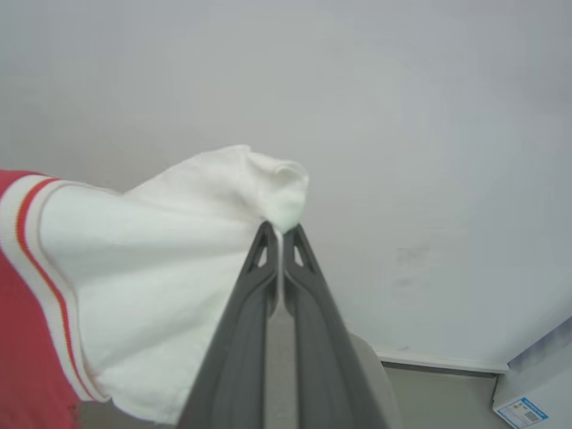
**Question:** What's the range from the camera to the spot at pixel (409, 116)?
A. 76 in
B. 37 in
C. 157 in
D. 18 in
**Answer:** D

**Question:** Less than 20 in from the camera: is that where the spot at pixel (330, 266) is?
A. No
B. Yes
**Answer:** A

**Question:** Do you think the spot at pixel (330, 211) or the spot at pixel (532, 29) is closer to the camera?
A. the spot at pixel (532, 29)
B. the spot at pixel (330, 211)
**Answer:** A

**Question:** i need the depth for the spot at pixel (236, 92)
A. 31 in
B. 103 in
C. 56 in
D. 17 in
**Answer:** D

**Question:** which one is more distant the spot at pixel (419, 77) or the spot at pixel (504, 223)
A. the spot at pixel (504, 223)
B. the spot at pixel (419, 77)
**Answer:** A

